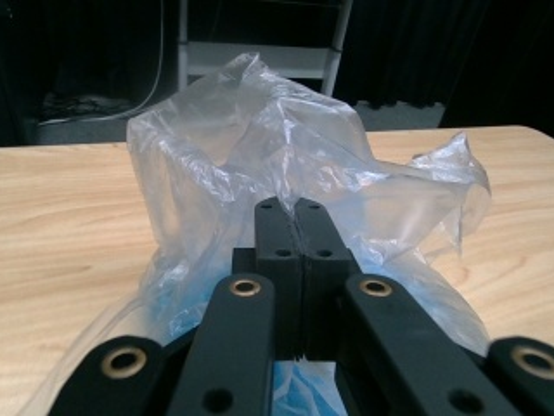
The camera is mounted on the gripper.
### How much distance separates the camera from the spot at 4,108?
111 cm, roughly.

### Tell me the distance between the camera and the spot at 520,155.
Somewhere near 51 cm.

### What depth does the camera see the spot at 47,61 at?
About 162 cm from the camera.

### Okay, how far behind the spot at 264,288 does the spot at 341,37 sit?
The spot at 341,37 is 169 cm farther back.

### Tell me the distance from the viewpoint to the spot at 64,47.
Estimated at 166 cm.

### More than 300 cm between the camera and the spot at 217,65?
No

